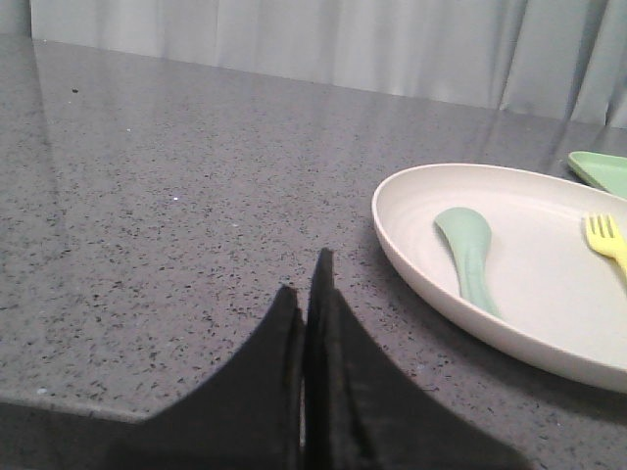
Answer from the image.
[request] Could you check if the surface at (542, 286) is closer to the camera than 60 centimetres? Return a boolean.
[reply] true
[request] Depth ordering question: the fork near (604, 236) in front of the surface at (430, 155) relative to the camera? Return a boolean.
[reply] true
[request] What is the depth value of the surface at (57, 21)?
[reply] 73.5 centimetres
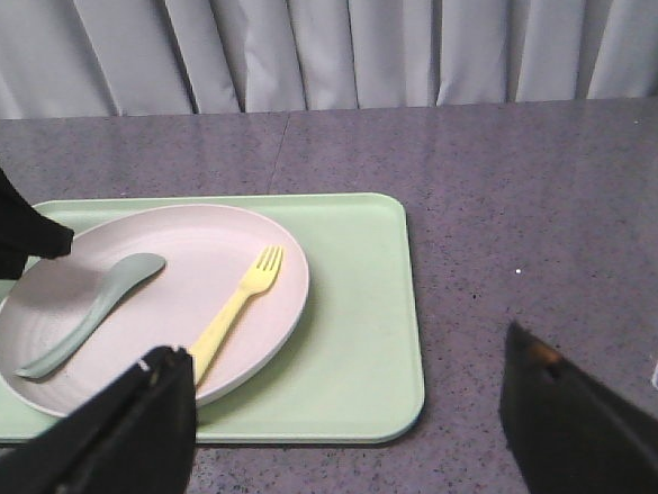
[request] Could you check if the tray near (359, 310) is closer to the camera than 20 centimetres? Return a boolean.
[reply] false
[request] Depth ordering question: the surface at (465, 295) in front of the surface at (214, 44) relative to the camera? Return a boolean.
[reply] true
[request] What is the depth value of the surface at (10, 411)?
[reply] 37.1 centimetres
